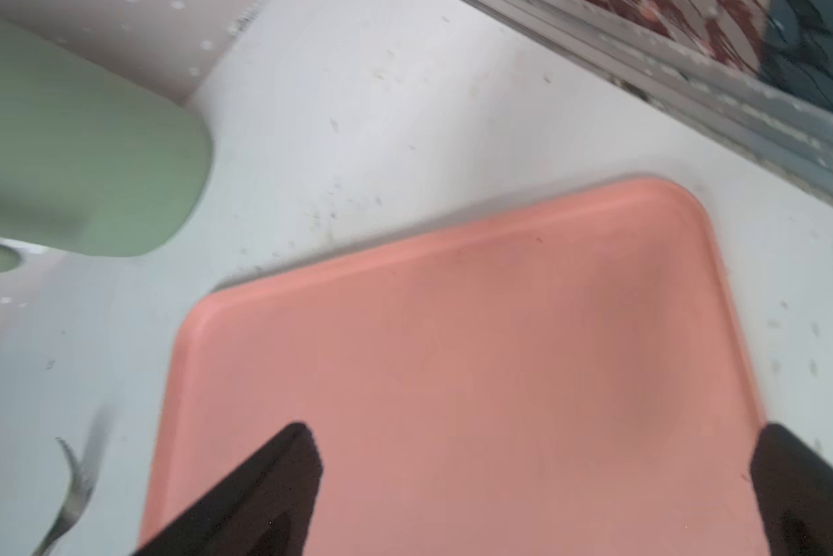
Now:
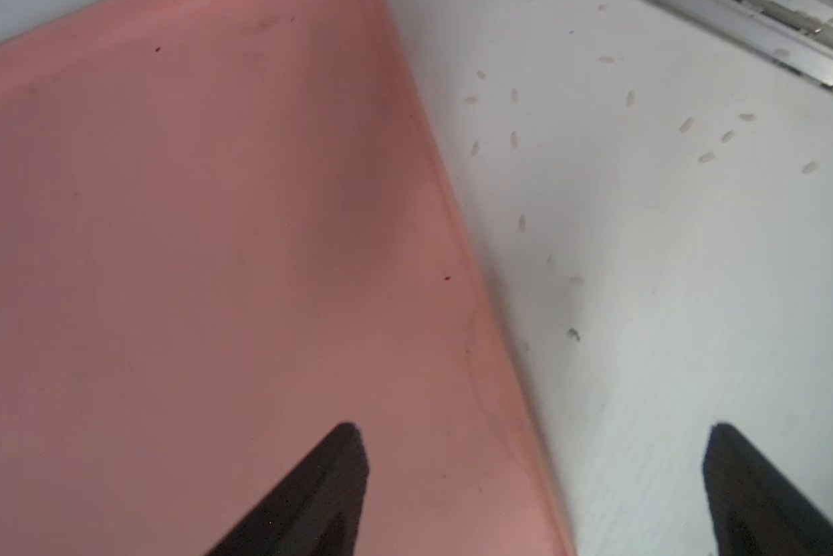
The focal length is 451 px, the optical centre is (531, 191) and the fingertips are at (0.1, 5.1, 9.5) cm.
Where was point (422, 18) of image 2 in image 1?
[731, 245]
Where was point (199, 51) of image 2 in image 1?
[567, 246]
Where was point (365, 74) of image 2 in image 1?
[685, 284]
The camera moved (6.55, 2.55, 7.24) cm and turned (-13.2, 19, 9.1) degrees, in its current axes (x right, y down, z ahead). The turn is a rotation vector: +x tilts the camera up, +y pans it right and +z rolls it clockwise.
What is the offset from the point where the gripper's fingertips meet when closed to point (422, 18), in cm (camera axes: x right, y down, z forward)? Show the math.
Same point in image 1: (731, 245)
Lens distortion: small
Corrected for the turn = (731, 245) rotated by (13.2, -19, -9.1) degrees = (568, 121)
Disparity in x = 568 - 422 = 146 px
Pixels from centre = 568 - 531 = 37 px
Depth = (focal length × move right - pixels from centre × move ahead) / disparity = (451 × 6.55 - 37 × 7.24) / 146 = (2954.05 - 267.88) / 146 = 2686.17 / 146 = 18.4 cm
Right of the camera ≈ -4.5 cm
Down from the camera ≈ -6.6 cm
Offset = (right, down, depth) - fingertips = (-4.5, -6.6, 18.4) - (0.1, 5.1, 9.5) = (-4.6, -11.7, 8.9) cm
If I closed now, would that point be between the fingertips? no
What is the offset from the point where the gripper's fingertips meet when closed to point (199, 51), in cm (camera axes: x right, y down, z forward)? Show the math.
Same point in image 1: (567, 246)
Lens distortion: small
Corrected for the turn = (567, 246) rotated by (13.2, -19, -9.1) degrees = (415, 147)
Disparity in x = 415 - 199 = 216 px
Pixels from centre = 415 - 531 = -116 px
Depth = (focal length × move right - pixels from centre × move ahead) / disparity = (451 × 6.55 - (-116) × 7.24) / 216 = (2954.05 - (-839.84)) / 216 = 3793.89 / 216 = 17.6 cm
Right of the camera ≈ -13.0 cm
Down from the camera ≈ -5.1 cm
Offset = (right, down, depth) - fingertips = (-13.0, -5.1, 17.6) - (0.1, 5.1, 9.5) = (-13.1, -10.2, 8.1) cm
If I closed now, would that point be between the fingertips? no
